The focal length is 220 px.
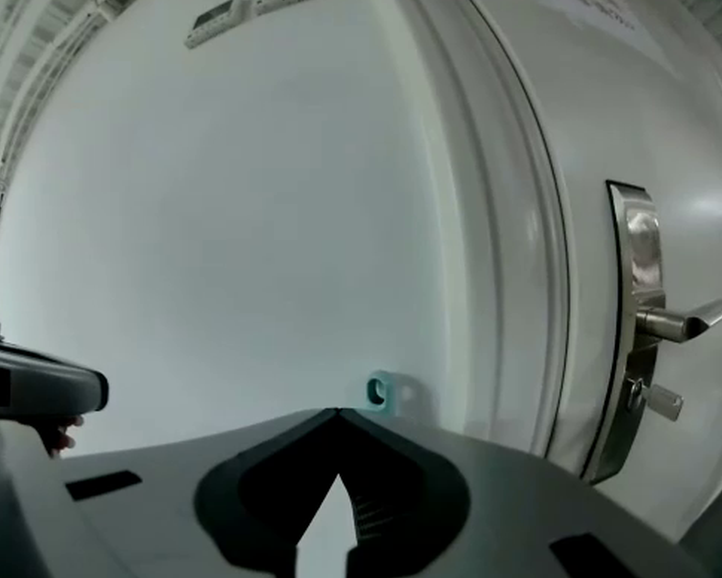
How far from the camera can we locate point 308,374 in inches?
7.22

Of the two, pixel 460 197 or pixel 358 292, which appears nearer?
pixel 460 197

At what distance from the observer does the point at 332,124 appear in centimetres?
16.8

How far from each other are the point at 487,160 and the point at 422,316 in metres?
0.122

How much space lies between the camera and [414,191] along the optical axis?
0.165 m

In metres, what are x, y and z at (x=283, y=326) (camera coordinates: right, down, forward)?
(-0.066, 0.033, 0.183)

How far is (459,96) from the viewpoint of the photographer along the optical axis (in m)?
0.128

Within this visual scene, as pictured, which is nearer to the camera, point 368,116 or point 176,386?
point 368,116

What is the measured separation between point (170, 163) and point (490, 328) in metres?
0.353

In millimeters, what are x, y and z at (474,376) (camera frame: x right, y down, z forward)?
(77, 59, 140)

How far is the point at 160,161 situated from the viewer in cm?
19.0

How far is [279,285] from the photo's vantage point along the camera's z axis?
0.182 metres

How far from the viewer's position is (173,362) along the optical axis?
0.649 feet

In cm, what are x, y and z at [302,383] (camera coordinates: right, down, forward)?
(-5.0, 8.3, 18.4)

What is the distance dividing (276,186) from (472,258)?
165 mm

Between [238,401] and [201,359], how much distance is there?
2.29 inches

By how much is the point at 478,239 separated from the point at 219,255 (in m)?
0.214

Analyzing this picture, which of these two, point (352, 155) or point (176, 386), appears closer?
point (352, 155)

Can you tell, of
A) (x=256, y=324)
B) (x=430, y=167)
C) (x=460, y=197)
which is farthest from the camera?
(x=256, y=324)

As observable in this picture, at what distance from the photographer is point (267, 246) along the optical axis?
18.1 cm

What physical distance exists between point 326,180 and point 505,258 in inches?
5.71

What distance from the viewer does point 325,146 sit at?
170 mm

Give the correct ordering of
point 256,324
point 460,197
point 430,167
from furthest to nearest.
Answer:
point 256,324
point 430,167
point 460,197
